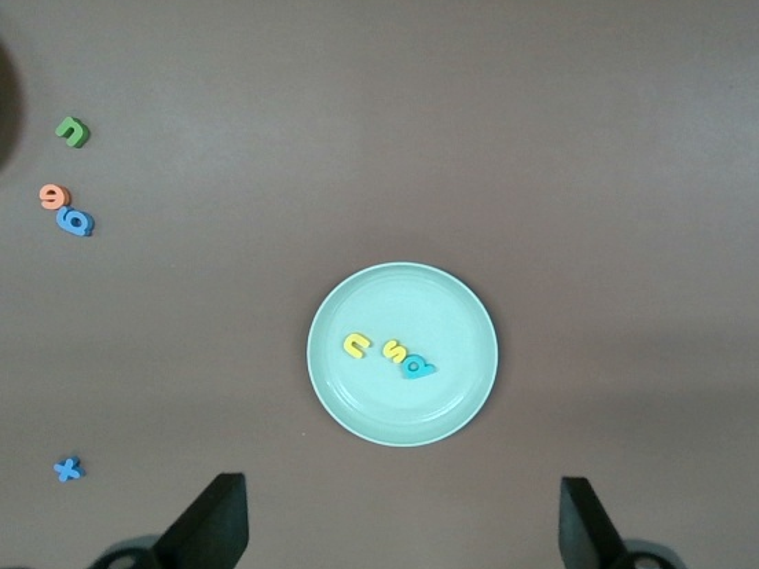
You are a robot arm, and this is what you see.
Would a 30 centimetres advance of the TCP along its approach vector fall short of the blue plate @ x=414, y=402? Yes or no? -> Yes.
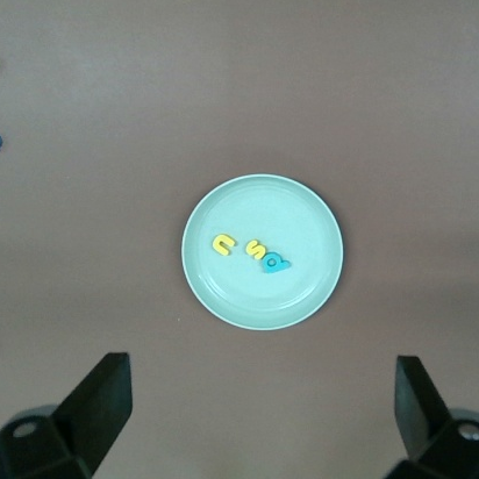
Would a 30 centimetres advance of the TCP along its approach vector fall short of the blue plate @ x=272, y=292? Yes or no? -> Yes.
